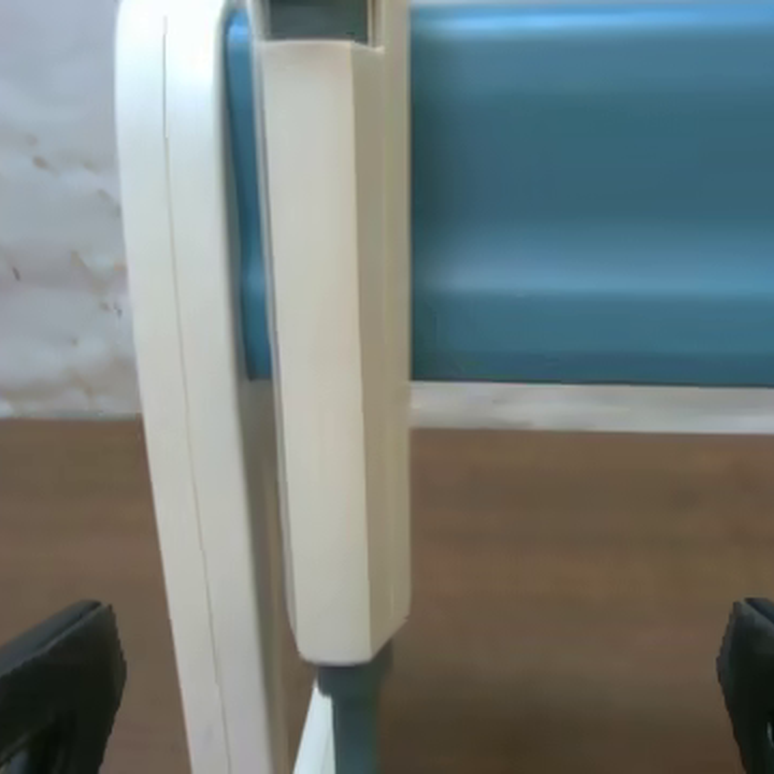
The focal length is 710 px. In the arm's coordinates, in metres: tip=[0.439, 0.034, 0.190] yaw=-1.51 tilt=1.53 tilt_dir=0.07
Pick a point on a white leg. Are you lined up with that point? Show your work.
White leg: at (183, 388)
Spot straight below the gripper: below the picture
Error right in the picture ≈ -0.048 m
Error up in the picture ≈ 0.051 m
Picture right, in the arm's axes = (cos(yaw), sin(yaw)) = (cos(-1.51), sin(-1.51)) = (0.061, -0.998)
Picture up, in the arm's axes = (-sin(yaw), cos(yaw)) = (0.998, 0.061)
Move = error right × picture right + error up × picture up = -0.048 × (0.061, -0.998) + 0.051 × (0.998, 0.061) = (0.048, 0.051) m
Target = tip + move = (0.439, 0.034) + (0.048, 0.051) = (0.487, 0.085) m
Distance to move = √(0.048² + 0.051²) = 0.070 m
Lined up (within 0.02 m)? 0.070 ≥ 0.02, so no
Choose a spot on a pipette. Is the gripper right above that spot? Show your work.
Pipette: at (334, 323)
Spot straight below the gripper: below the picture
Error right in the picture ≈ -0.014 m
Error up in the picture ≈ 0.037 m
Picture right, in the arm's axes = (cos(yaw), sin(yaw)) = (cos(-1.51), sin(-1.51)) = (0.061, -0.998)
Picture up, in the arm's axes = (-sin(yaw), cos(yaw)) = (0.998, 0.061)
Move = error right × picture right + error up × picture up = -0.014 × (0.061, -0.998) + 0.037 × (0.998, 0.061) = (0.036, 0.016) m
Target = tip + move = (0.439, 0.034) + (0.036, 0.016) = (0.475, 0.050) m
Distance to move = √(0.036² + 0.016²) = 0.039 m
Lined up (within 0.02 m)? 0.039 ≥ 0.02, so no
